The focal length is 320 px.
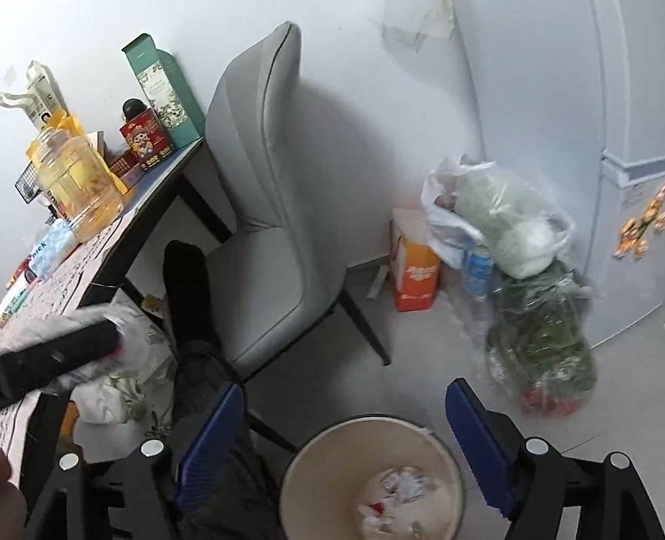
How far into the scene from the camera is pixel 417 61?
0.72m

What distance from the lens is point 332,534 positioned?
391mm

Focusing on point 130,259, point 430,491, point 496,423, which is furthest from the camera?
point 430,491

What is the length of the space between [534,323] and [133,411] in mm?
1478

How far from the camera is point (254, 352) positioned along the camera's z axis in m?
0.56

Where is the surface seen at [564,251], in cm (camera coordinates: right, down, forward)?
(46.1, -4.8, 52.0)

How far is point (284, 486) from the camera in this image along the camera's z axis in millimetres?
361

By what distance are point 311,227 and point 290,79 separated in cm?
24.6

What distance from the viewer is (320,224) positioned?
555 millimetres

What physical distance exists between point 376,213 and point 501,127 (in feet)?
1.59

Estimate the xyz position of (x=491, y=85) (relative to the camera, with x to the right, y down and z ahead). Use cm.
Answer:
(38.9, -47.1, 63.4)

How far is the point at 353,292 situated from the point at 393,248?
24.8cm

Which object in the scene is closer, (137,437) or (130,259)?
(130,259)

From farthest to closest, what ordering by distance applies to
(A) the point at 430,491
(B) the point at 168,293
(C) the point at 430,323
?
(C) the point at 430,323 > (B) the point at 168,293 > (A) the point at 430,491

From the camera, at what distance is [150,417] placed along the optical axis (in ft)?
3.55

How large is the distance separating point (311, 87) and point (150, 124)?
0.43m

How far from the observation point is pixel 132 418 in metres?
1.09

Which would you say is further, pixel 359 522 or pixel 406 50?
pixel 406 50

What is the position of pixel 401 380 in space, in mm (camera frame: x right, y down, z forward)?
(196, 313, 865)

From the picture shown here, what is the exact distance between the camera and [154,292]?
3.571ft

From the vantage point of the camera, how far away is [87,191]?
16.72 inches

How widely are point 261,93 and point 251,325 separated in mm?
410

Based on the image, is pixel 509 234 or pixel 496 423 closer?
pixel 496 423
